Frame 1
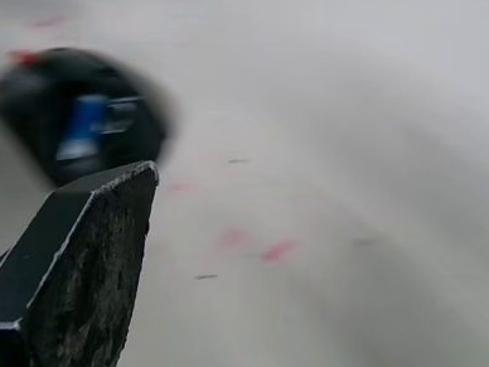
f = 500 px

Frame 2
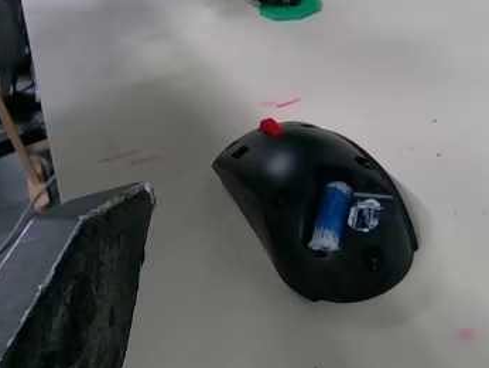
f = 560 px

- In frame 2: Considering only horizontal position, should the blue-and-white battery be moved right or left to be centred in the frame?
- left
